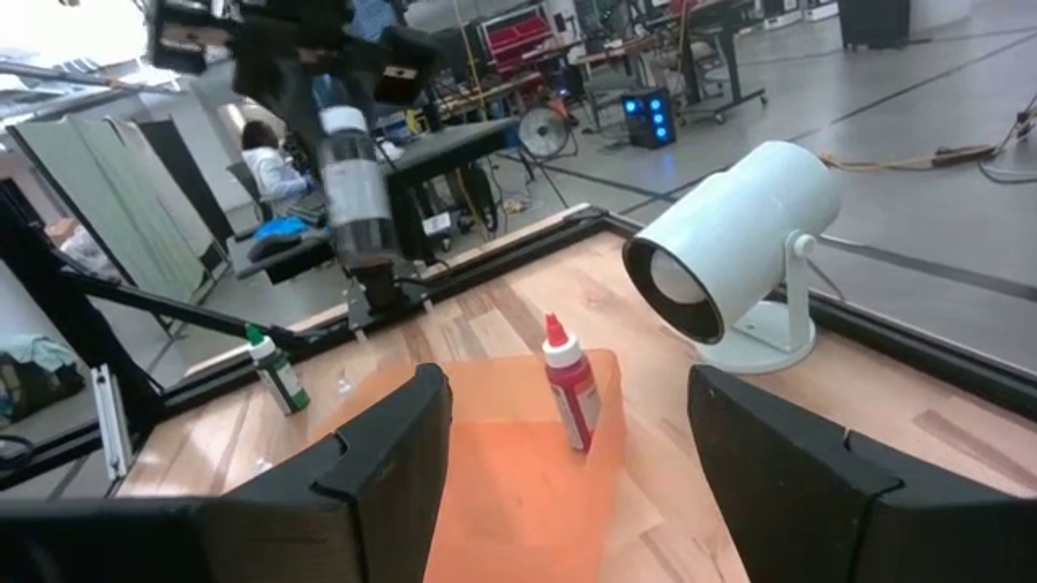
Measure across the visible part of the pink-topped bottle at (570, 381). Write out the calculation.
True span: about 3.3 cm
Edge pixels: (551, 388), (592, 374)
Apparent span = sqrt((592 - 551)^2 + (388 - 374)^2) = 43 px
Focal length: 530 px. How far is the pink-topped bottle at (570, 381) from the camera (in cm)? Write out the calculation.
Depth = focal length * true span / apparent span = 530 * 3.3 / 43 = 40.7 cm
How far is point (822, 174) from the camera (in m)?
0.406
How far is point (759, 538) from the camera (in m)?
0.081
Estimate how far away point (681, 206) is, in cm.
41.8
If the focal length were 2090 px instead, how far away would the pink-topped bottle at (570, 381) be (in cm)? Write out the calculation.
Depth = focal length * true span / apparent span = 2090 * 3.3 / 43 = 160.4 cm
